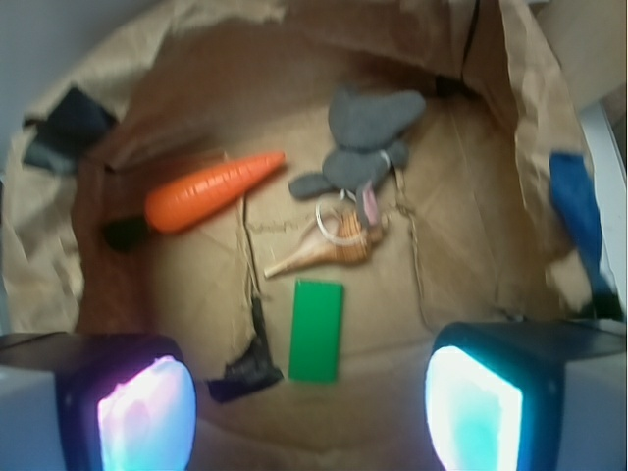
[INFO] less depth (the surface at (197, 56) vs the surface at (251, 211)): the surface at (197, 56)
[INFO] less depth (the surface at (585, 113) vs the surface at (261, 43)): the surface at (261, 43)
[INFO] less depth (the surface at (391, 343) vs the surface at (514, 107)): the surface at (514, 107)
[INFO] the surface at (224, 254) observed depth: 22.1 cm
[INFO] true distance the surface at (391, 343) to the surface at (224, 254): 12.5 cm
